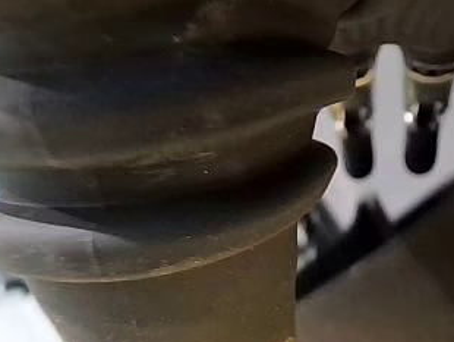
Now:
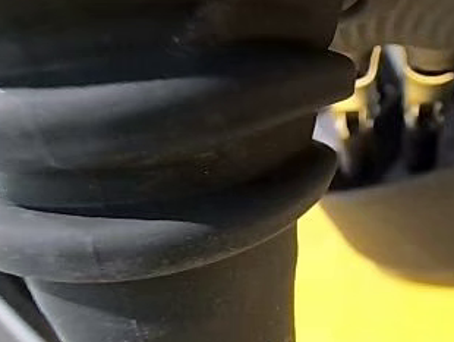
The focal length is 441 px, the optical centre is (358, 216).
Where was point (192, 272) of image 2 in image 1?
on the gripper
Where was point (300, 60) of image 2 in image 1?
on the gripper
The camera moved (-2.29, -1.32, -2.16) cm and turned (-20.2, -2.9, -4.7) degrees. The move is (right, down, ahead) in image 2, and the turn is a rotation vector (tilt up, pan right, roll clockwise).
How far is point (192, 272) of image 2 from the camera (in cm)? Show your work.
Same point in image 1: it moves with the camera, so can't triangulate
Depth ~ 6.3 cm
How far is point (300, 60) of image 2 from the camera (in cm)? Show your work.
Same point in image 1: it moves with the camera, so can't triangulate
Depth ~ 6.1 cm
